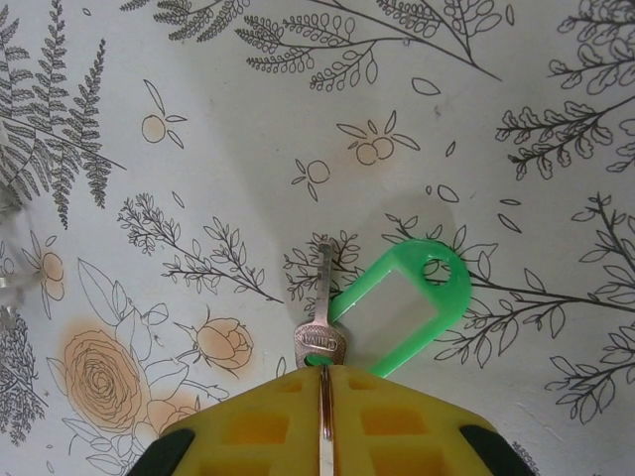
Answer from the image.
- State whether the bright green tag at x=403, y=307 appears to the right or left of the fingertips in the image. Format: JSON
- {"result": "right"}
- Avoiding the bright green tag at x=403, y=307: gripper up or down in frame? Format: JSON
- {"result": "down"}
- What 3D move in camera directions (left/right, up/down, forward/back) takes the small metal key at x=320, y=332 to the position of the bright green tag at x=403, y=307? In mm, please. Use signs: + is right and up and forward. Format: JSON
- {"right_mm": 20, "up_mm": 7, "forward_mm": -6}
